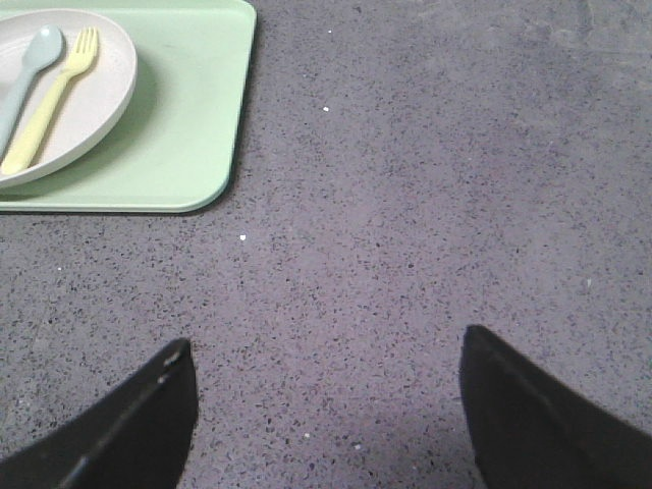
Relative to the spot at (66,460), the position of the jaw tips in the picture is higher.
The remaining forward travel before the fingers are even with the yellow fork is 29 cm.
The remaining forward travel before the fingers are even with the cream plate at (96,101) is 35 cm.
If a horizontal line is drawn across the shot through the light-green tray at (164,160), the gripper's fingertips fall below it.
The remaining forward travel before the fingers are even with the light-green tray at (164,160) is 29 cm.
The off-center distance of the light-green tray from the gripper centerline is 13 cm to the left.
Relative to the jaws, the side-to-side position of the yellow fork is 24 cm to the left.
